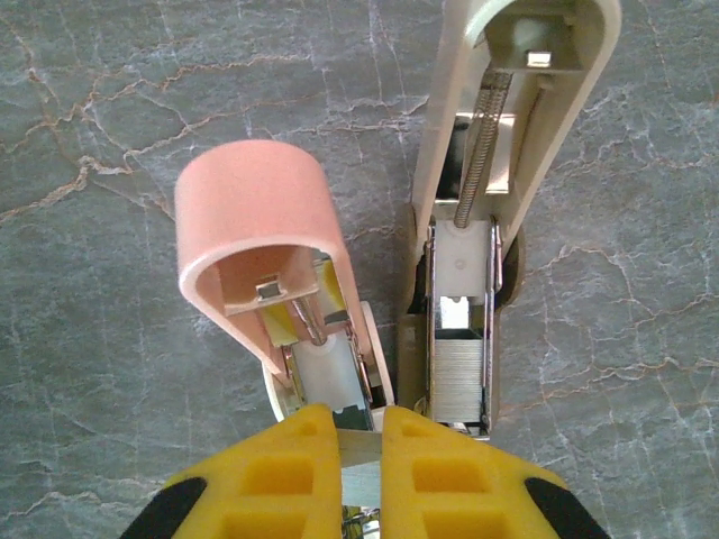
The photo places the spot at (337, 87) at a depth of 123 mm.
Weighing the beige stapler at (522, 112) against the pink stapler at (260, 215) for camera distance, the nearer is the pink stapler.
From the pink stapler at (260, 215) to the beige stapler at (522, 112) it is 54 mm.
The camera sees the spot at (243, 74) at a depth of 122 mm.
